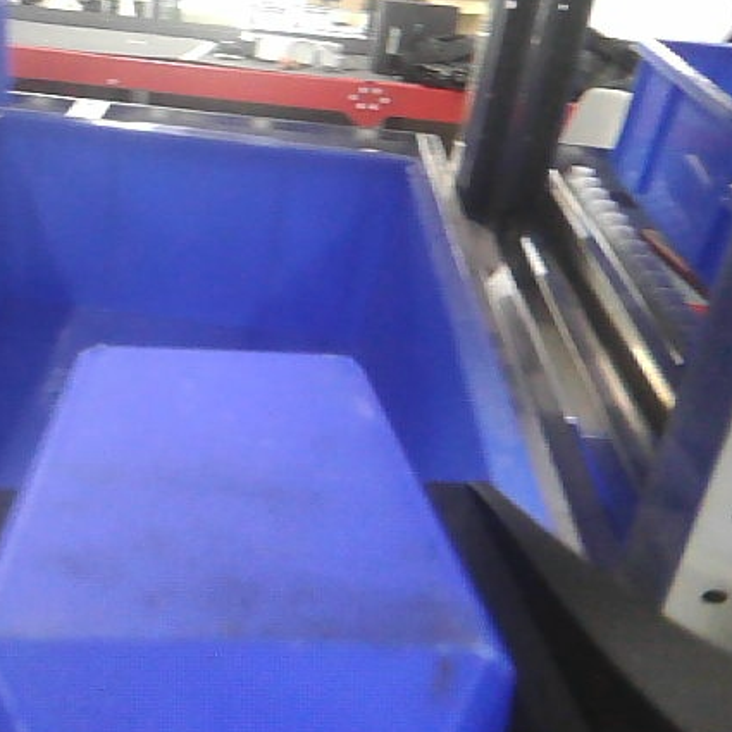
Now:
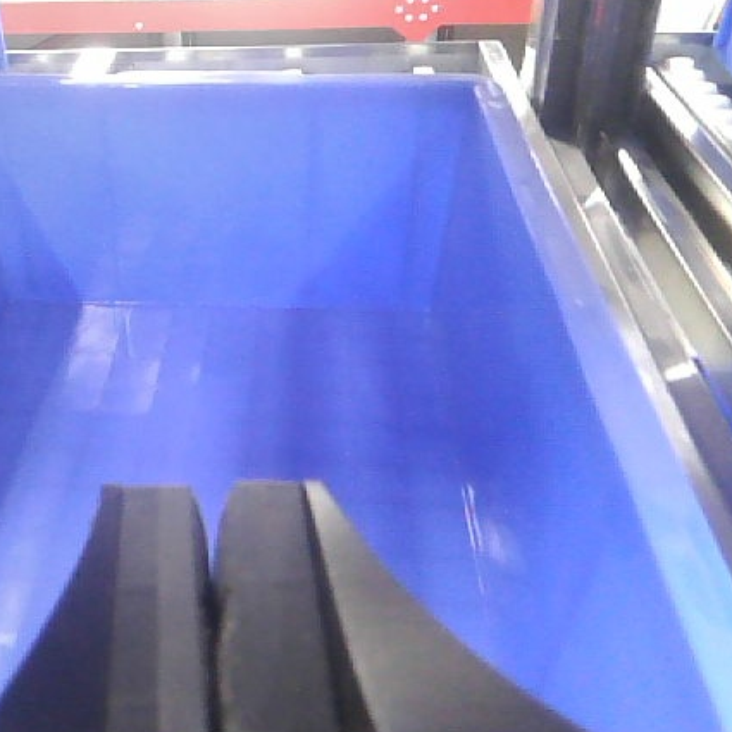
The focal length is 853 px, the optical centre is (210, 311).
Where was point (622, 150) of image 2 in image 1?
[524, 235]
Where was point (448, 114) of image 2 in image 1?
[385, 186]
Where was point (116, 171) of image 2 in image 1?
[117, 200]
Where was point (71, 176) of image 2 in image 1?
[80, 200]
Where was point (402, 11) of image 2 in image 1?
[355, 99]
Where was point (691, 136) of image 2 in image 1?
[580, 230]
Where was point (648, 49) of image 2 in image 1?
[553, 155]
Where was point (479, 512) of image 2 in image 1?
hidden
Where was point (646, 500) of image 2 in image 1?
[487, 438]
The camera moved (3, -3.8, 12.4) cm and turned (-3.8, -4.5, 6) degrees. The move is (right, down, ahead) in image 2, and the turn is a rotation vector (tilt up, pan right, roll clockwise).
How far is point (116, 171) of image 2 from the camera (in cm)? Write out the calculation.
Match in image 1: (117, 200)
Lens distortion: small
Corrected for the turn = (117, 200) rotated by (3.8, 4.5, -6) degrees = (170, 150)
Disparity in x = 170 − 116 = 54 px
Pixels from centre = 170 − 210 = -40 px
Depth = (focal length × move right − pixels from centre × move ahead) / disparity = (853 × 3 − (-40) × 12.4) / 54 = (2559 − (-496)) / 54 = 3055 / 54 = 56.6 cm
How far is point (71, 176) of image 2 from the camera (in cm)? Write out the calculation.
Match in image 1: (80, 200)
Lens distortion: small
Corrected for the turn = (80, 200) rotated by (3.8, 4.5, -6) degrees = (133, 154)
Disparity in x = 133 − 71 = 62 px
Pixels from centre = 133 − 210 = -77 px
Depth = (focal length × move right − pixels from centre × move ahead) / disparity = (853 × 3 − (-77) × 12.4) / 62 = (2559 − (-954.8)) / 62 = 3513.8 / 62 = 56.7 cm
